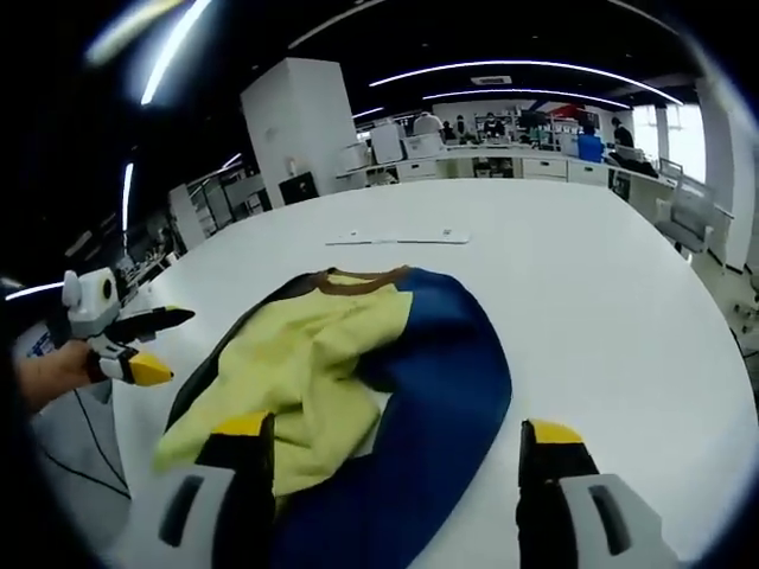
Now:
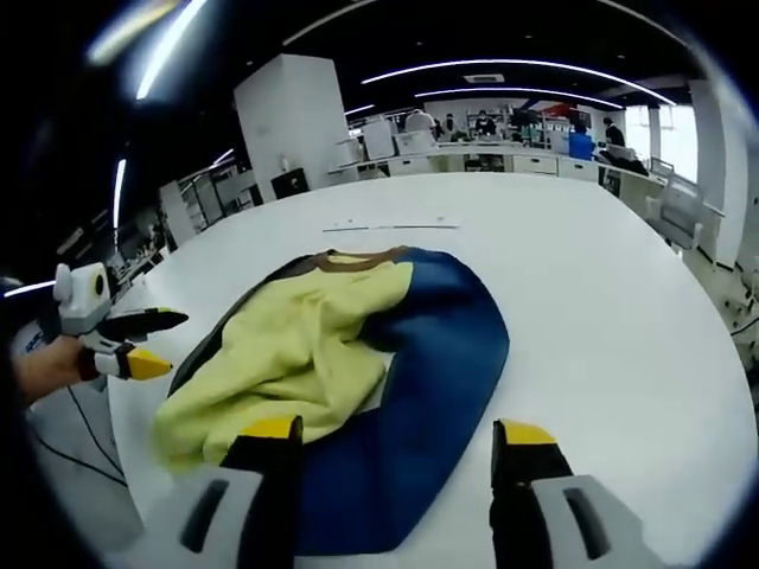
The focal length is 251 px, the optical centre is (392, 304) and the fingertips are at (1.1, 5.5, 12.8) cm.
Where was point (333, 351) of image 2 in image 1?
[325, 393]
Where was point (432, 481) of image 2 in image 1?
[421, 534]
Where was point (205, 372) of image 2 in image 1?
[201, 404]
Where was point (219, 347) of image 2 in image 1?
[216, 376]
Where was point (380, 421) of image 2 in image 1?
[371, 470]
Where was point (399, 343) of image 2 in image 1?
[396, 382]
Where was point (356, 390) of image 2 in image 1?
[347, 437]
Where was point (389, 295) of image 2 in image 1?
[386, 329]
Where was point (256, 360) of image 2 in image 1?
[250, 394]
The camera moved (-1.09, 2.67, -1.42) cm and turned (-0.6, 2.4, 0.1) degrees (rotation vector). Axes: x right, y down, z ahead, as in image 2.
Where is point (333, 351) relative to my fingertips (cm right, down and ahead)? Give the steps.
Match in image 1: (325, 393)
Lens distortion: too large to triangulate
Depth by eye ≈ 17.2 cm
Right of the camera = (x − centre x) × depth / focal length = (333 − 392) × 17.2 / 251 = -4.0 cm
Down from the camera = (y − centre y) × depth / focal length = (351 − 304) × 17.2 / 251 = 3.2 cm
Offset = (right, down, depth) − fingertips = (-4.0, 3.2, 17.2) − (1.1, 5.5, 12.8) = (-5.1, -2.3, 4.4) cm
Between the fingers? no
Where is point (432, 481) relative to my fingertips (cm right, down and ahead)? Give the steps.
Match in image 1: (421, 534)
Lens distortion: too large to triangulate
Depth by eye ≈ 10.6 cm
Right of the camera ≈ 2.1 cm
Down from the camera ≈ 9.2 cm
Offset = (right, down, depth) − fingertips = (2.1, 9.2, 10.6) − (1.1, 5.5, 12.8) = (1.0, 3.7, -2.2) cm
Between the fingers? no
